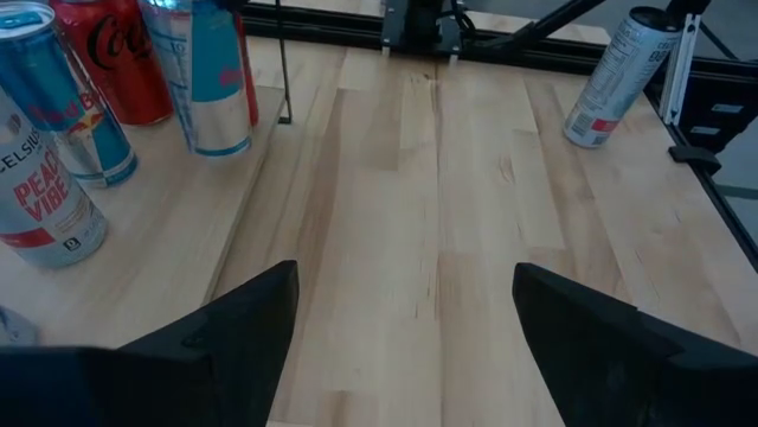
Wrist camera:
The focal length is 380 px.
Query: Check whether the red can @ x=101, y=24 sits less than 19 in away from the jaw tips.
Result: Yes.
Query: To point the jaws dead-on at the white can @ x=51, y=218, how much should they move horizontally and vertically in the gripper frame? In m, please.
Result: Go 0.231 m left and 0.032 m down.
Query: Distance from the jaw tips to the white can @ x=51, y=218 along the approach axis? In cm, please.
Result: The white can @ x=51, y=218 is 14.0 cm ahead.
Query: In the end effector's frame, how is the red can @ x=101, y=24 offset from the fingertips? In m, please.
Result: You'd move 0.238 m left, 0.097 m up and 0.244 m forward.
